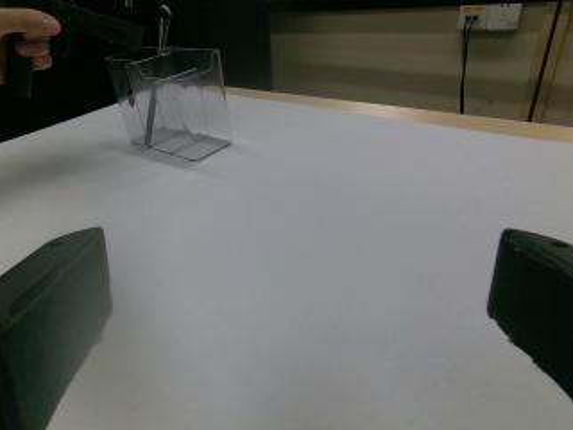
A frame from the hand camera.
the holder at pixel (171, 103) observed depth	37.8 cm
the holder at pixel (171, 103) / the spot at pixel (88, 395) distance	27.9 cm
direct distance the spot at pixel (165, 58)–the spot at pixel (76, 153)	15.9 cm
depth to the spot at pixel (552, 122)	131.4 cm
